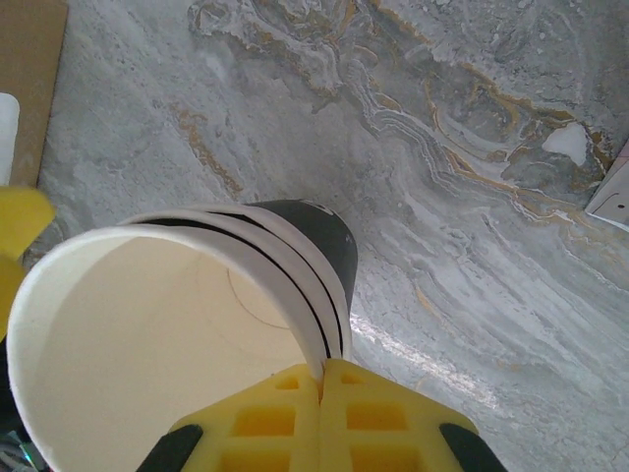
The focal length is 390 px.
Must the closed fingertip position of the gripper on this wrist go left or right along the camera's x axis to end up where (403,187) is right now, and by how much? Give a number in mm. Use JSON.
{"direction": "right", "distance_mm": 49}

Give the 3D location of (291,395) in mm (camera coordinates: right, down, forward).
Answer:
(-5, 31, 73)

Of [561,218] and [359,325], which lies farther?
[359,325]

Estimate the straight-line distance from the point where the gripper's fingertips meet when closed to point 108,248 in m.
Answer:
0.065

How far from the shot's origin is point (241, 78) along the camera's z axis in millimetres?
231

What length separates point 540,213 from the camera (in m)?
0.203

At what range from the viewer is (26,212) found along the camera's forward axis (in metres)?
0.177

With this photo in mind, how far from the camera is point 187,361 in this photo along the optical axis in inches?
5.54

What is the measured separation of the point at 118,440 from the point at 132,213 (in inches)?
7.33

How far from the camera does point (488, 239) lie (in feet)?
0.697

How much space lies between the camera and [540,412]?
0.224m

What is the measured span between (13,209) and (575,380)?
0.303 metres

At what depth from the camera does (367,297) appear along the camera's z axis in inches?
9.36

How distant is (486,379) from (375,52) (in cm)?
19.9

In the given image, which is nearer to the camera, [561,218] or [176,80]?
[561,218]

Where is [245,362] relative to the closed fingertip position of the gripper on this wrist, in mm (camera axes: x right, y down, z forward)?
(-29, 14, 58)

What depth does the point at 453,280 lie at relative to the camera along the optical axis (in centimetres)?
22.2

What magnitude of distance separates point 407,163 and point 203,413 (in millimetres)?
180

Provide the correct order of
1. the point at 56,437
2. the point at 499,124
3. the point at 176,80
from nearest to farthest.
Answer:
the point at 56,437, the point at 499,124, the point at 176,80

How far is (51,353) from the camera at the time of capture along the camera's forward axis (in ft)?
0.350

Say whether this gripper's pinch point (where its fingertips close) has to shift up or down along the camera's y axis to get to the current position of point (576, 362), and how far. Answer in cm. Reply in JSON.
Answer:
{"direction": "down", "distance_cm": 3.5}

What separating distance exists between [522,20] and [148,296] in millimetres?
212

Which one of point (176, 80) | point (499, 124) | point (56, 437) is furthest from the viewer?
point (176, 80)

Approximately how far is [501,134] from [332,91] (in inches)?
3.72

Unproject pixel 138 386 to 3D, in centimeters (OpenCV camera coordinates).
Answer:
(-5.9, 5.0, 12.7)

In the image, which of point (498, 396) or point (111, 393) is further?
point (498, 396)

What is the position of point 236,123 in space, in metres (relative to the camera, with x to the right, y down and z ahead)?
(-0.049, -0.070, 0.237)
